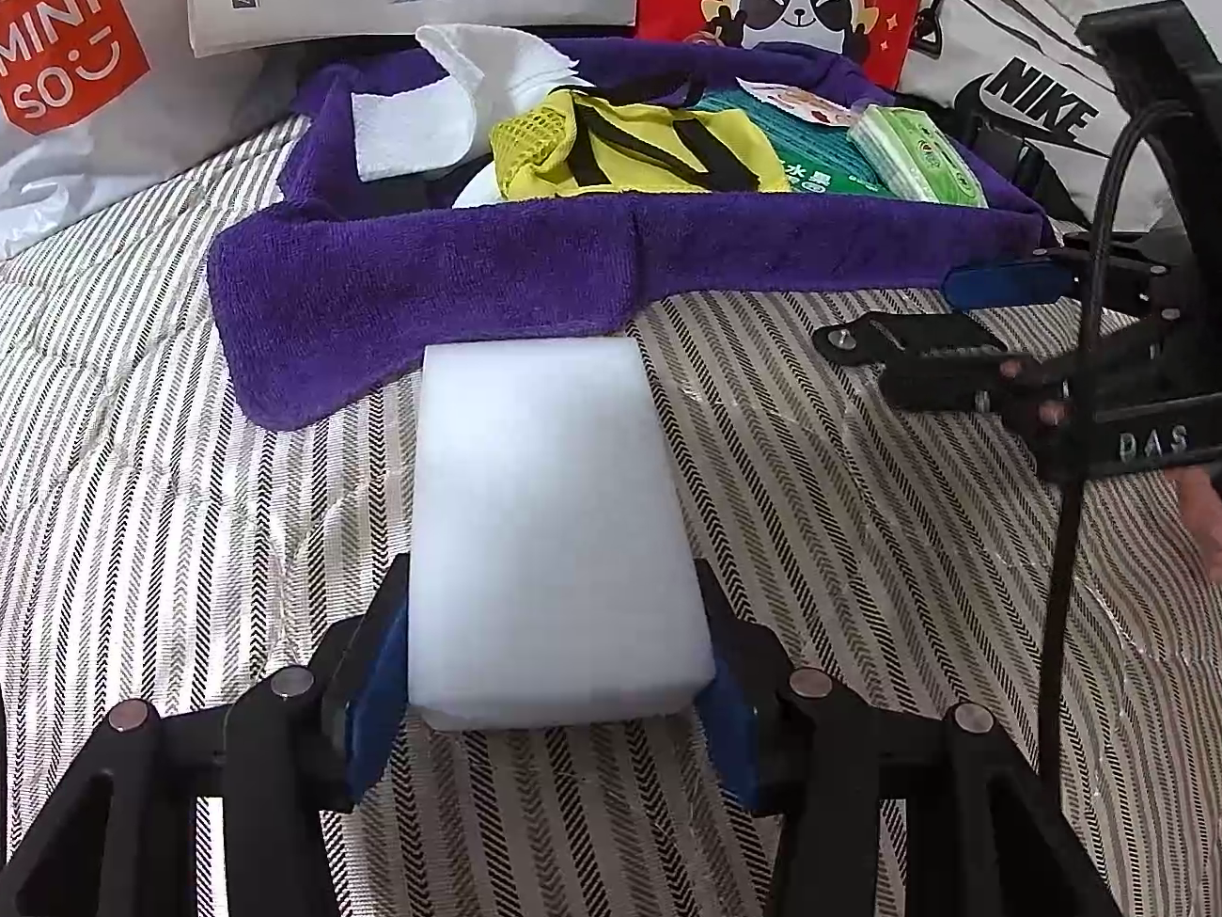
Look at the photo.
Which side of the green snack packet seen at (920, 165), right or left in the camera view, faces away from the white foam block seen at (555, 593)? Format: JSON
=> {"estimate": "right"}
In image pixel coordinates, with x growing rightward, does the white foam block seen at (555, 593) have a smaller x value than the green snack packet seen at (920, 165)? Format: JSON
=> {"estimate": "yes"}
